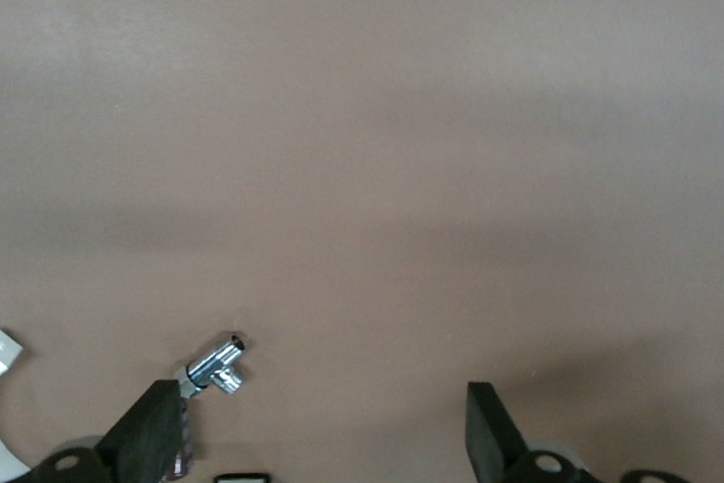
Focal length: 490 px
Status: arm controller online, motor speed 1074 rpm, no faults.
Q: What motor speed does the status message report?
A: 1074 rpm
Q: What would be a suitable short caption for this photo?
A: Gripper above a mostly bare surface
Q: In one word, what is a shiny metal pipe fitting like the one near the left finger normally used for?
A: Plumbing
Q: Please report the left/right offset of the chrome fitting at (x=218, y=362) from the gripper. [centimeters] Leave out the unit. Use signs: + is right.
A: -9.4
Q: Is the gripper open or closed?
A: The gripper is open.
